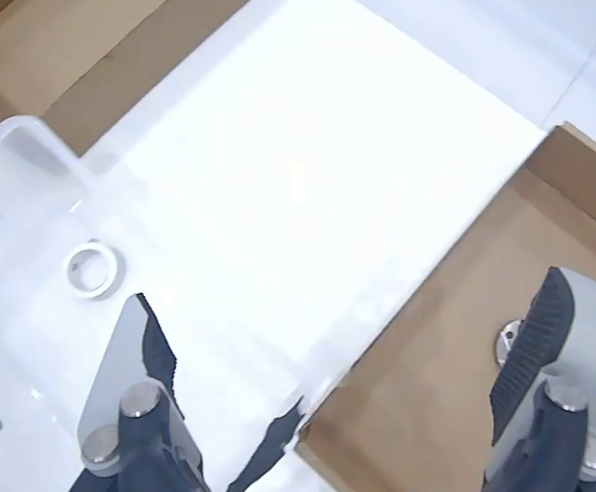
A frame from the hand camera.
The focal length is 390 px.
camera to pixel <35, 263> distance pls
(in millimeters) 386 mm
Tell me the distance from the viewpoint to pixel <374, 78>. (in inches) 15.3 in
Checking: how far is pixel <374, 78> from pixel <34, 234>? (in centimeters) 35.4 cm
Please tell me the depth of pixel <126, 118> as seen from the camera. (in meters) 0.409 m
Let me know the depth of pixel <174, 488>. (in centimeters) 7.0 cm
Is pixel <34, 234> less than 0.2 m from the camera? Nope
